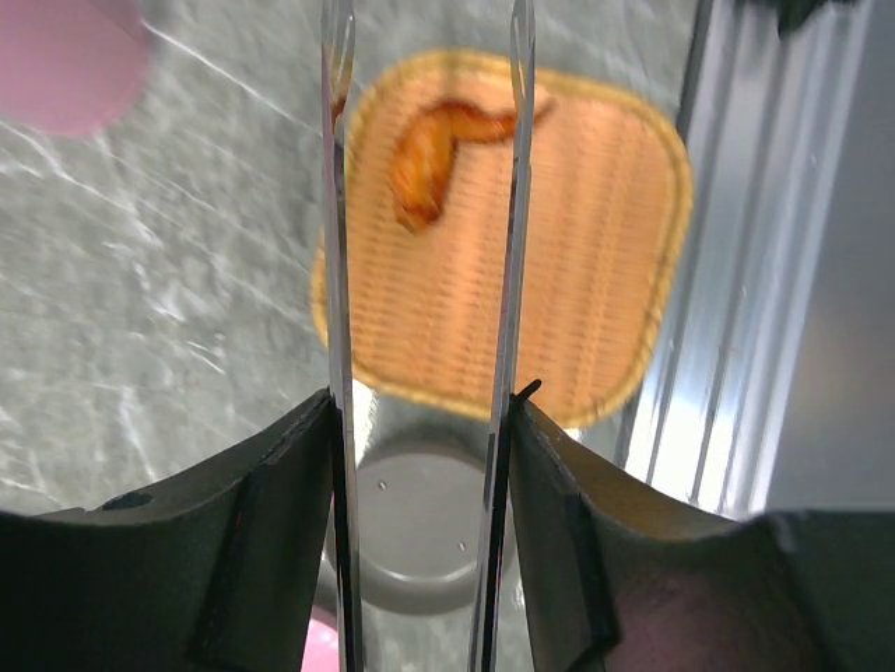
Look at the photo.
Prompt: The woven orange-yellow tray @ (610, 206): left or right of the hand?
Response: Looks like right.

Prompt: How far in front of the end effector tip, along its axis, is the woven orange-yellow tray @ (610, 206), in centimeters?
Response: Looks like 18.0 cm.

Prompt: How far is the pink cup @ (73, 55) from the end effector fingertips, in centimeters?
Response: I'd put it at 28.9 cm.

